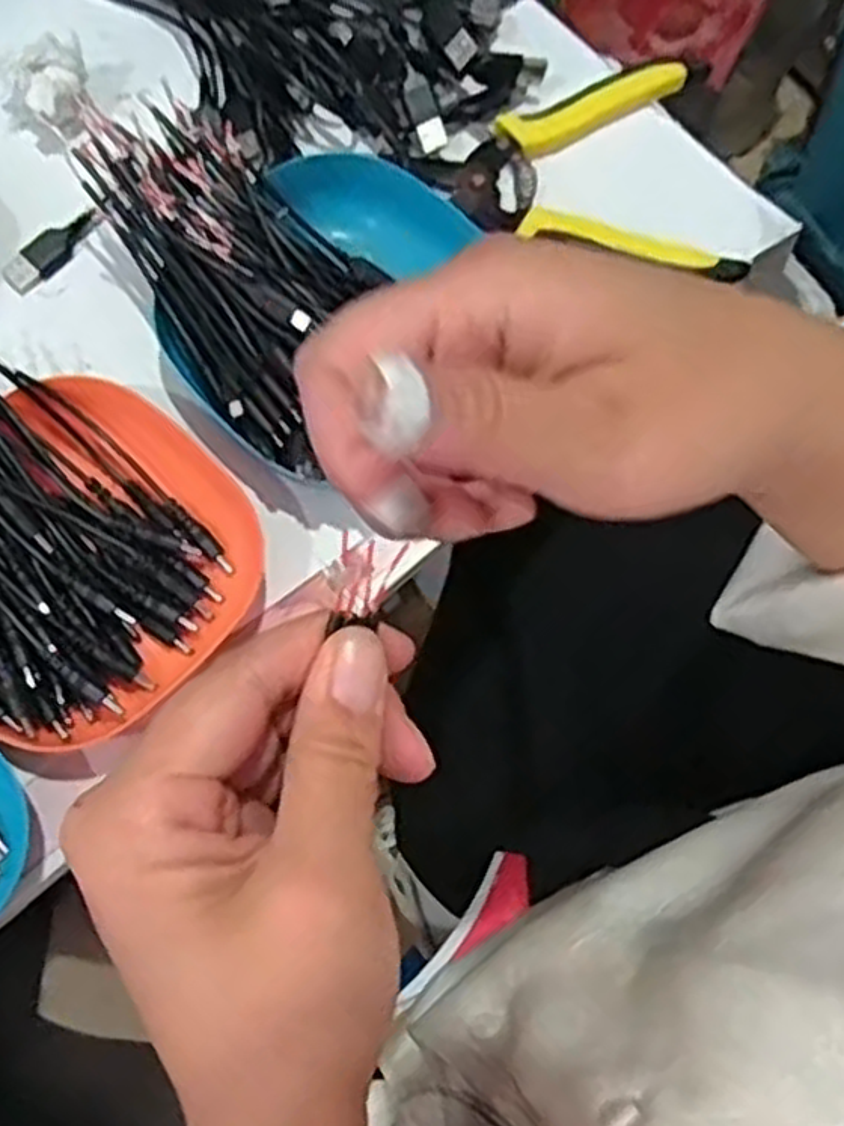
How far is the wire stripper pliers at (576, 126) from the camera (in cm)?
46.1
